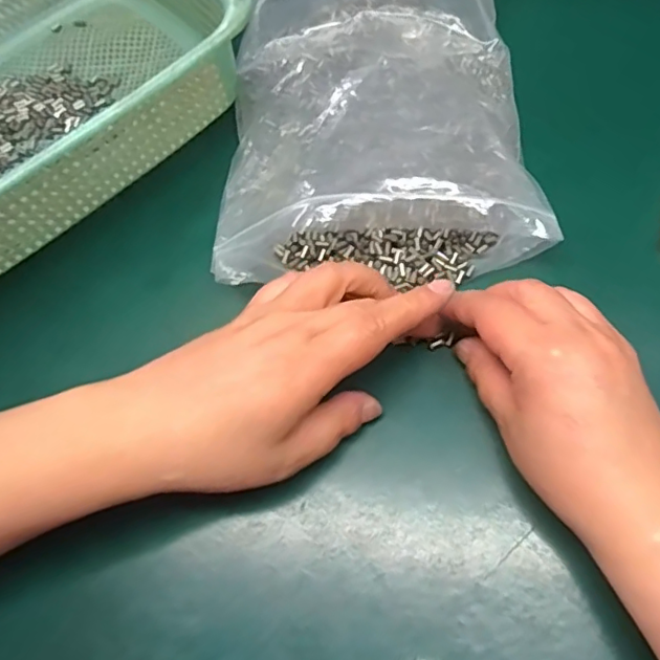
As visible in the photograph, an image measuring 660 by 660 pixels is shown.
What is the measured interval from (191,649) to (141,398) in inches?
4.26

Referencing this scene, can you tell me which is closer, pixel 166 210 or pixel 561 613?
pixel 561 613

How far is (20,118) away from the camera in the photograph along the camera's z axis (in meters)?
0.420

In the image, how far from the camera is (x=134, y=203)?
0.374 metres

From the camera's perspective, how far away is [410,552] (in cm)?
28.1

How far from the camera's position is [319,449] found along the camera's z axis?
281mm

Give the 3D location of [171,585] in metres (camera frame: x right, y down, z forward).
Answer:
(-0.067, 0.110, 0.295)

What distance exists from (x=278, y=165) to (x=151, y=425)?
0.170 meters

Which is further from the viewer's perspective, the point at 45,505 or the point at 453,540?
the point at 453,540

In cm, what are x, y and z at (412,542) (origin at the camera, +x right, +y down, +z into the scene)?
(4.0, 9.4, 28.3)

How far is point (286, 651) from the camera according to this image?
27.3 centimetres

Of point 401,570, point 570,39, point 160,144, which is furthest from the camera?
point 570,39

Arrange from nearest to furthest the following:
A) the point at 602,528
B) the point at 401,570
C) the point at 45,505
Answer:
the point at 602,528 → the point at 45,505 → the point at 401,570

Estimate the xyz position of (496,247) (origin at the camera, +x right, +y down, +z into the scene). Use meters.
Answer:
(0.095, -0.047, 0.324)

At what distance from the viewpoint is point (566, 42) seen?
423mm

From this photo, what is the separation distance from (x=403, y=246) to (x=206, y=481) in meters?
0.155

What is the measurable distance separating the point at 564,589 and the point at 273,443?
0.459 feet

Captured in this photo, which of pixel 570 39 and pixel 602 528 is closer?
pixel 602 528

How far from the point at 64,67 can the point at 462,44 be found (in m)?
0.287

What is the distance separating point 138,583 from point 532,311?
214 millimetres

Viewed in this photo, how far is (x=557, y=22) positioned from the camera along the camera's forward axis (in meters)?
0.425

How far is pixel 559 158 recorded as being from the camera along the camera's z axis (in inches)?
15.45

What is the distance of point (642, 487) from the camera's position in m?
0.223
